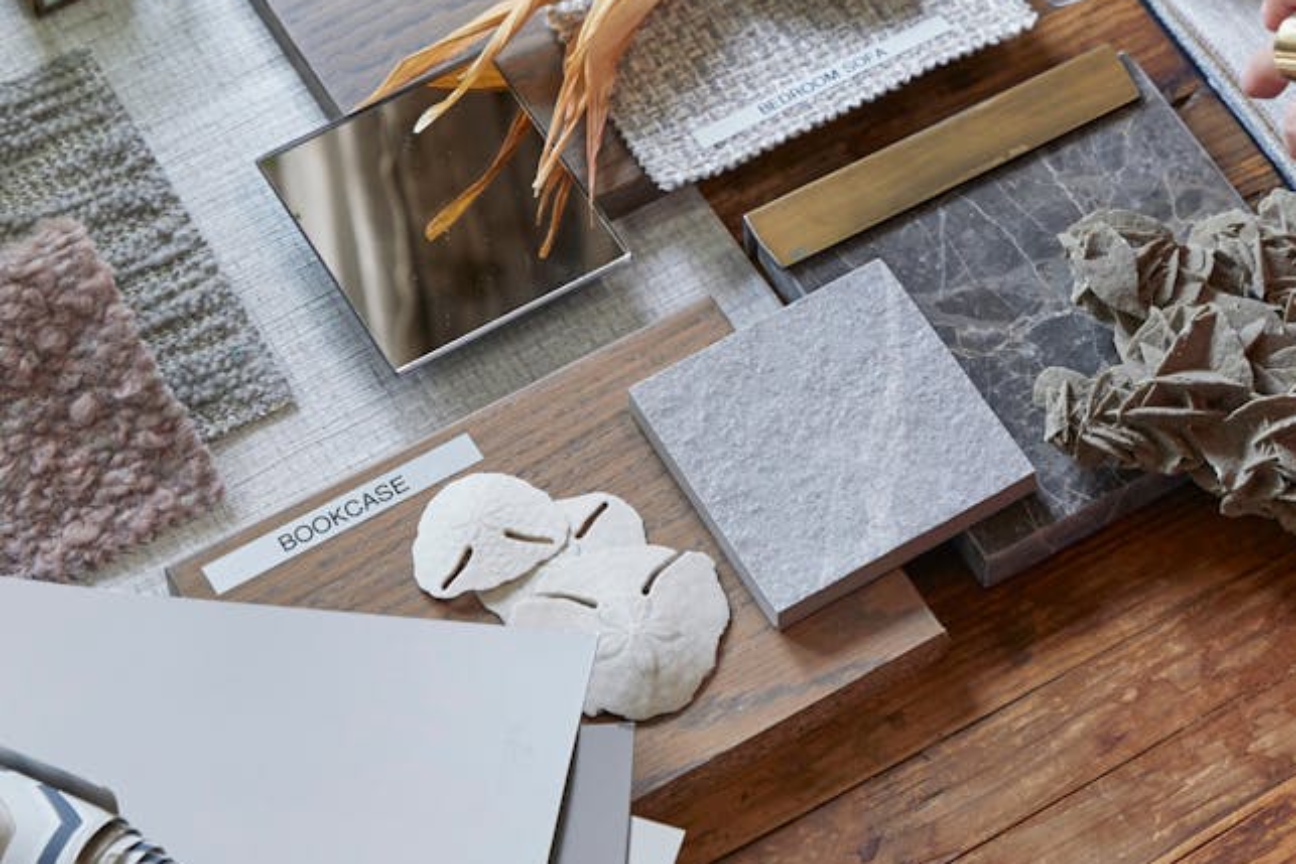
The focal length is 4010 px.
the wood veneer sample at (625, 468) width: 14.2 centimeters
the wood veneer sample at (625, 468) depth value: 118.0 centimeters
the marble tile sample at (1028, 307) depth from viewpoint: 121.5 centimeters
